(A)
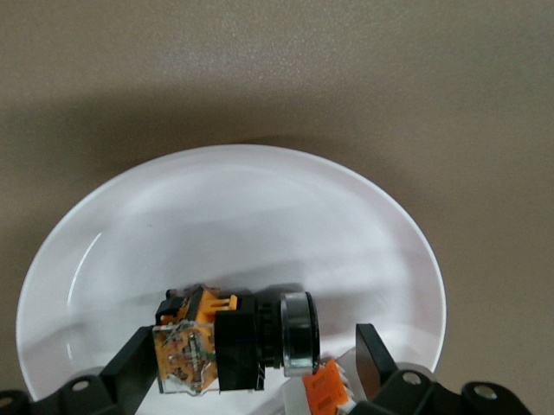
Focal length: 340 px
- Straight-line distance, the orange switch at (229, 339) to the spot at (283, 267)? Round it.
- That's roughly 4 cm.
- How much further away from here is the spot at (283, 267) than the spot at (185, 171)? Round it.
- by 2 cm
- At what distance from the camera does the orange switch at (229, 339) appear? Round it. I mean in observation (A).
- The camera is 14 cm from the orange switch at (229, 339).
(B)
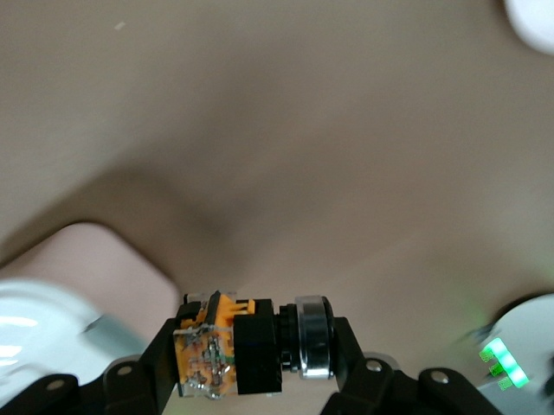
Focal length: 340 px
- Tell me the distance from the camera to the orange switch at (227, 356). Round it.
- Around 13 cm.
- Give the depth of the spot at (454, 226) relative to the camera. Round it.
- The depth is 47 cm.
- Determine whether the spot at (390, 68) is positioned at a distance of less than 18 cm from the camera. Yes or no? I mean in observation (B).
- No
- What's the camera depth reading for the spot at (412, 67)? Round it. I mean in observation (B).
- The spot at (412, 67) sits about 35 cm away.
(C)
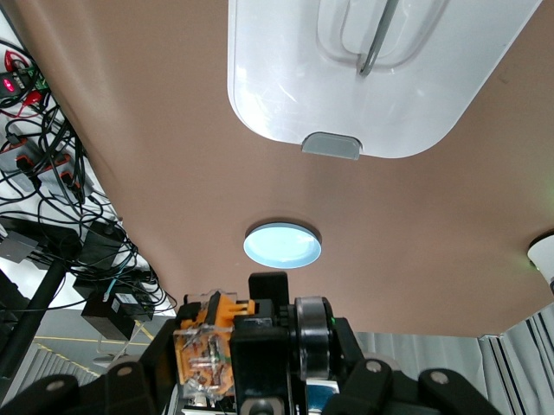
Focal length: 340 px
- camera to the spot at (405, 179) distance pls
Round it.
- Looks like 61 cm.
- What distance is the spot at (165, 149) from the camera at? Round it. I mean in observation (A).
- About 14 cm.
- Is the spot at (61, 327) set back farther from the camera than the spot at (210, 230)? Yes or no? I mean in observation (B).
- No
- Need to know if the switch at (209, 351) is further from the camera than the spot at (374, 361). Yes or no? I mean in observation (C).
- Yes
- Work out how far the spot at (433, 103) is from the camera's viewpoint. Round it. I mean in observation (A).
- Maybe 14 cm.
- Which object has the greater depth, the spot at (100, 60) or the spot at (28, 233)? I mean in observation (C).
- the spot at (28, 233)
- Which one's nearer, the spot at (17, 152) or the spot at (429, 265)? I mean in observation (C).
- The spot at (17, 152), by the look of it.
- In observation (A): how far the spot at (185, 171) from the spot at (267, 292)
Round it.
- Approximately 7 cm.
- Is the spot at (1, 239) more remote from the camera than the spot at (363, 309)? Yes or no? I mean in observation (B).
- No
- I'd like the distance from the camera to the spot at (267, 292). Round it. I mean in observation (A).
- I'd say 16 cm.
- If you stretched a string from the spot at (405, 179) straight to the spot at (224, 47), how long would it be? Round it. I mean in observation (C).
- That's roughly 38 cm.
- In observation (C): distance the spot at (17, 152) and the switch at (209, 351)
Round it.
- It's about 66 cm.
